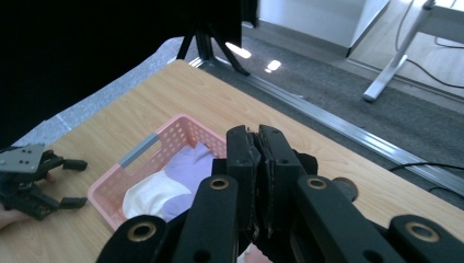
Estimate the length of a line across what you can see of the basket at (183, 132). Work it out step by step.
True span: about 21.5 cm
Edges: (94, 206), (209, 130)
Span in pixels = sqrt((209 - 94)^2 + (206 - 130)^2) = 138 px
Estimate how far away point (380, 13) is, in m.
1.80
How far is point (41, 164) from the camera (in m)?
0.42
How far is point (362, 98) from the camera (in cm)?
136.3
